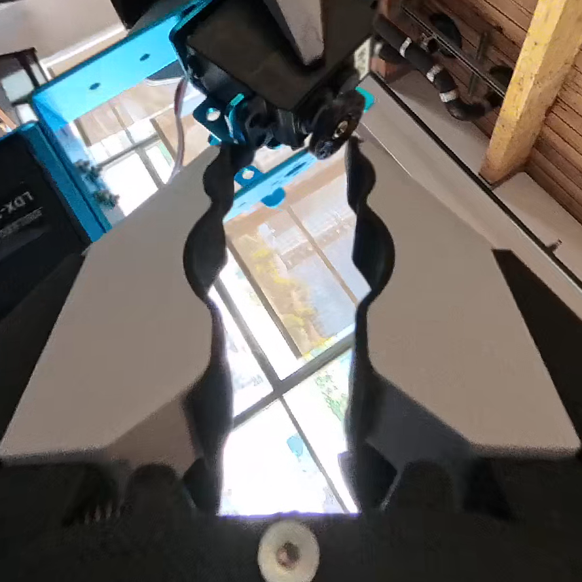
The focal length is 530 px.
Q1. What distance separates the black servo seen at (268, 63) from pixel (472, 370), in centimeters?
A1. Around 9.3cm

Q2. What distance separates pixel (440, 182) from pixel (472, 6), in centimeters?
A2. Around 121.4cm

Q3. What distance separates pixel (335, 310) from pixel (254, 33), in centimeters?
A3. Around 373.8cm

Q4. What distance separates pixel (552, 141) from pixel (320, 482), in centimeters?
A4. Around 258.6cm

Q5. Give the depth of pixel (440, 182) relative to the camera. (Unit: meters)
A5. Around 3.721m

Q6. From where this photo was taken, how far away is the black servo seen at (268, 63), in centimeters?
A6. Around 12.9cm

